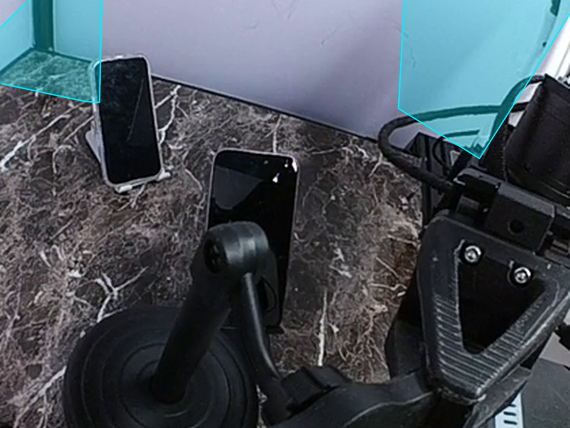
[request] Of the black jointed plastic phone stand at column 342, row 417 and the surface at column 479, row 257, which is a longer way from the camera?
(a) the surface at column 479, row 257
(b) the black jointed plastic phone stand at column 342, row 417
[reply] a
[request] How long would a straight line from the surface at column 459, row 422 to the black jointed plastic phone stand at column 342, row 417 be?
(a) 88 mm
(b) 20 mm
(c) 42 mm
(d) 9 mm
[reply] c
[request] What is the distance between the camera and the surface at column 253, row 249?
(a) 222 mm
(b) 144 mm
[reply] b
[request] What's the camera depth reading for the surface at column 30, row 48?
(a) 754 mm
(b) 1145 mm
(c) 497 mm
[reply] a
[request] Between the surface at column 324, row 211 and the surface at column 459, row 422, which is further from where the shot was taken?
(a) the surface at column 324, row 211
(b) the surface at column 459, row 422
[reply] a
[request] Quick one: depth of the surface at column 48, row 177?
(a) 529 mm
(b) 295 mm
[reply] a
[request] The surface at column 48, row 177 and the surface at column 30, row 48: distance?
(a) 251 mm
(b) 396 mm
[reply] b
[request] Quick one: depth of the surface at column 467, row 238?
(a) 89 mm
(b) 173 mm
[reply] b
